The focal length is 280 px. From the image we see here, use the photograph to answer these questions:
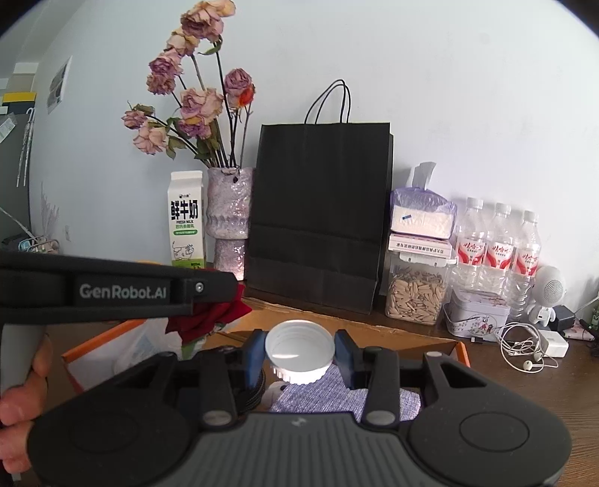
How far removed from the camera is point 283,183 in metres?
0.49

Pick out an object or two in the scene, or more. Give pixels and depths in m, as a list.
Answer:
- white ribbed plastic lid (300, 348): 0.124 m

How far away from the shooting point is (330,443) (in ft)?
0.15

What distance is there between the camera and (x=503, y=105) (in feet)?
1.21

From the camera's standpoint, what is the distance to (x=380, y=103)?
1.551ft

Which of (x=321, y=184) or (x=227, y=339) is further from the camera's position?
(x=321, y=184)

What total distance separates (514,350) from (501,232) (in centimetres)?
22.1

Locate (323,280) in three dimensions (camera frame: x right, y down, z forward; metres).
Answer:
(0.041, 0.018, 0.499)

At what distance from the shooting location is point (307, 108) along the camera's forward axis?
1.743 ft

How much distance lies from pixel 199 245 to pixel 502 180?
24.91 inches

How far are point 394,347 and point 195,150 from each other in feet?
1.77

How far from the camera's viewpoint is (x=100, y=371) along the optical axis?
20.6 cm

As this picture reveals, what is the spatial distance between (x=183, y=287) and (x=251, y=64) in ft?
2.27

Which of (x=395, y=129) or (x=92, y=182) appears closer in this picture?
(x=395, y=129)

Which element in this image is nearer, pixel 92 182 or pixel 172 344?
pixel 172 344

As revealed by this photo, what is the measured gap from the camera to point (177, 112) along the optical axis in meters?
0.66

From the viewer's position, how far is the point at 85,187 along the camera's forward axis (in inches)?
38.14

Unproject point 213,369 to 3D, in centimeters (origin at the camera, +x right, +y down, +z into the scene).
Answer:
(-2.6, 3.0, 7.7)
